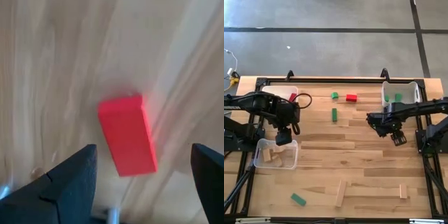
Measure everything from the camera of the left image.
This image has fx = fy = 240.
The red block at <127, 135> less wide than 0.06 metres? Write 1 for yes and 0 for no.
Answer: 1
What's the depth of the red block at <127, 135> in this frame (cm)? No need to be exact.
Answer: The red block at <127, 135> sits about 16 centimetres away.
